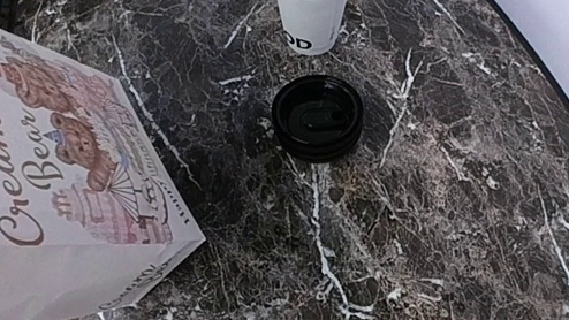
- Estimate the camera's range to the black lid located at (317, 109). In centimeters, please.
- The estimated depth of the black lid located at (317, 109) from the camera is 39.4 centimeters.
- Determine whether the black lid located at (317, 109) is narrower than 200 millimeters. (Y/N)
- Y
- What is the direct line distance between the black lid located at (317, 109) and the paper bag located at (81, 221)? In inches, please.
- The estimated distance from the paper bag located at (81, 221) to the black lid located at (317, 109) is 9.9 inches.
